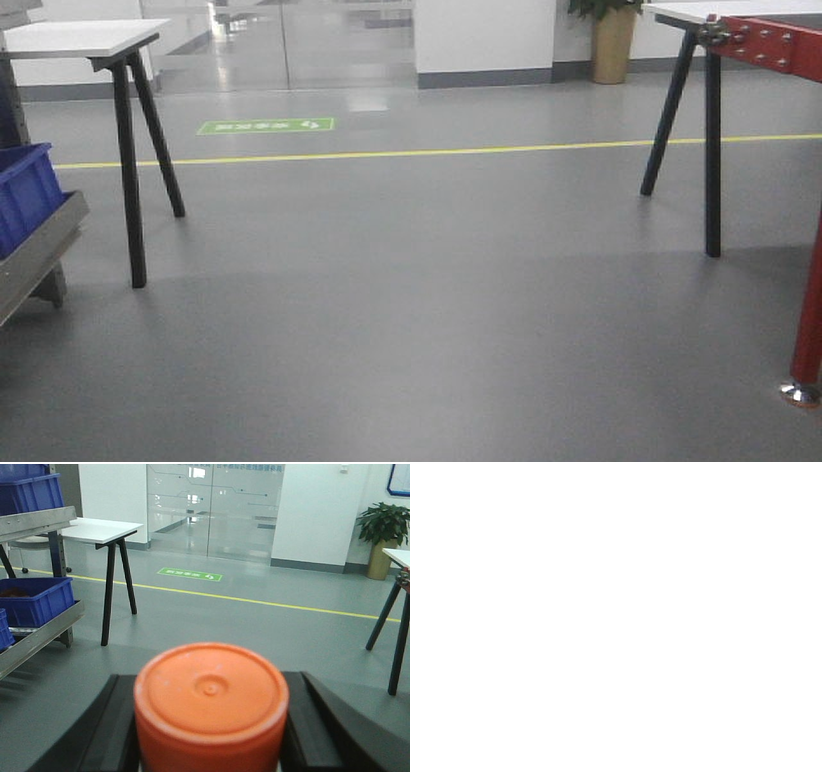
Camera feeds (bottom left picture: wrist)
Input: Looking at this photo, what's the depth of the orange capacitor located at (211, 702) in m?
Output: 0.08
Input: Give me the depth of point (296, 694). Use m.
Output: 0.09
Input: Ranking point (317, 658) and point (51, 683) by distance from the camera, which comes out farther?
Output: point (317, 658)
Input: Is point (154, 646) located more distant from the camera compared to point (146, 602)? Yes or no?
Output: no
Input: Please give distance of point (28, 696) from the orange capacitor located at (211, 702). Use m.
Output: 1.87
